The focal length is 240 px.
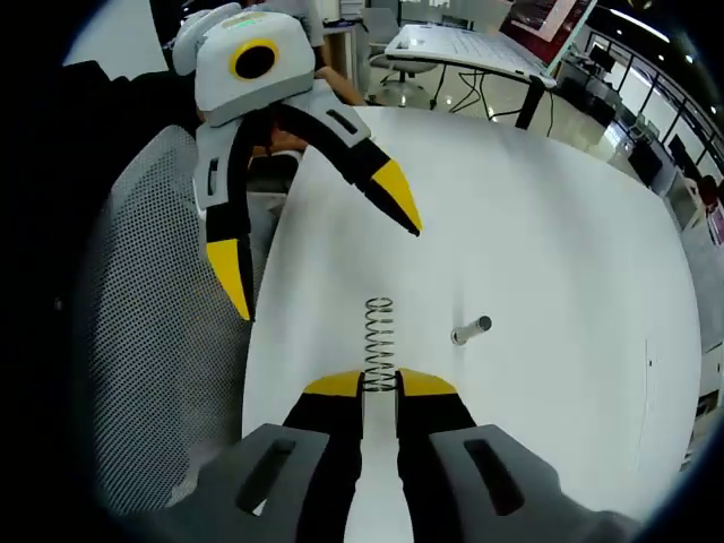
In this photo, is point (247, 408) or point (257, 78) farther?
point (247, 408)

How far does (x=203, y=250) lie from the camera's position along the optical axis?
0.657 feet

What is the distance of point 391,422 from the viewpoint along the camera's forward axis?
175 millimetres

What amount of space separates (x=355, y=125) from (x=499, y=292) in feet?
0.676

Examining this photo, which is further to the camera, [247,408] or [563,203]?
[563,203]

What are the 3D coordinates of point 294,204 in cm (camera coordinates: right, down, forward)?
(-9.5, -7.7, 27.8)

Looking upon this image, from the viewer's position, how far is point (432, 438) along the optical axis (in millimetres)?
54

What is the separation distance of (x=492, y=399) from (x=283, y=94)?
0.970 feet

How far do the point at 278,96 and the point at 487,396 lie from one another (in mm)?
290

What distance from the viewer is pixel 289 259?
9.63 inches

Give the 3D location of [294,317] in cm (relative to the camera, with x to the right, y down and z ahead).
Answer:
(-7.4, 4.8, 21.8)

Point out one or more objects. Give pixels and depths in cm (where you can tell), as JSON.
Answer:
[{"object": "spring", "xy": [379, 337]}, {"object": "pin", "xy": [472, 328], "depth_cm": 16.6}]

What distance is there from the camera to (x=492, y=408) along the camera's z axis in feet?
0.571

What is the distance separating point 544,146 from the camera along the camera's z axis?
0.353 m

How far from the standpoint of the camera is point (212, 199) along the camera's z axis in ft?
0.370

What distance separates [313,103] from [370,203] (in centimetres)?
15.3

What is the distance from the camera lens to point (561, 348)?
192 millimetres

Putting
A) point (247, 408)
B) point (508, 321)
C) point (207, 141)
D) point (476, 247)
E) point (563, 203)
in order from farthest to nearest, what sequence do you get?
point (563, 203) → point (476, 247) → point (508, 321) → point (247, 408) → point (207, 141)
